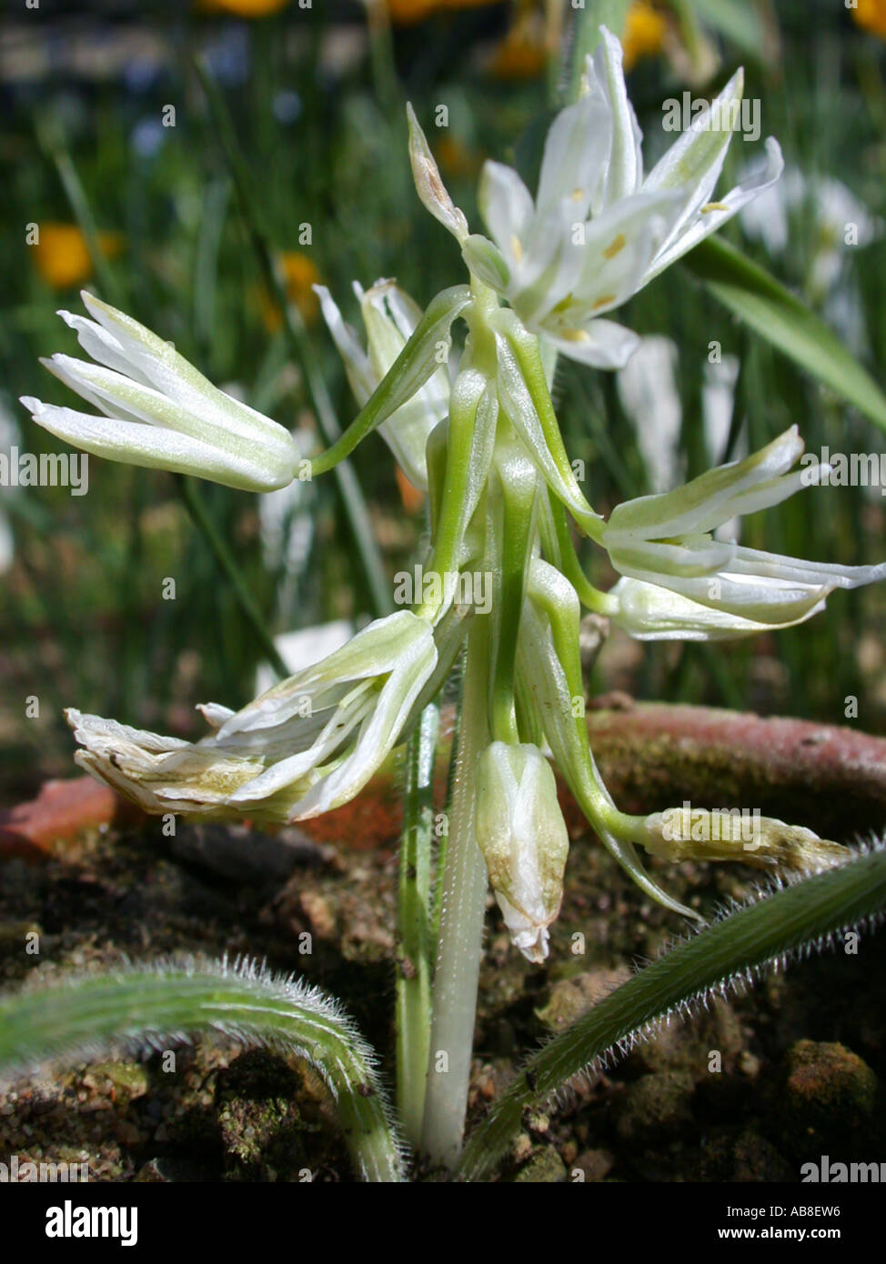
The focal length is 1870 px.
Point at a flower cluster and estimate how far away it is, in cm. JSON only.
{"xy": [480, 511], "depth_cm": 12.4}
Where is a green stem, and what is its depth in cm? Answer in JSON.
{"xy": [459, 927], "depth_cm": 13.0}
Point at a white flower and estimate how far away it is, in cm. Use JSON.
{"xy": [276, 735], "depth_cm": 12.2}
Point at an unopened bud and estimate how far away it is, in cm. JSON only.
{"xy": [522, 841], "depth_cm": 11.4}
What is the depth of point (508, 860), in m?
0.114
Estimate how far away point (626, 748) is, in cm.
17.0
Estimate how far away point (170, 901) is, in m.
0.164
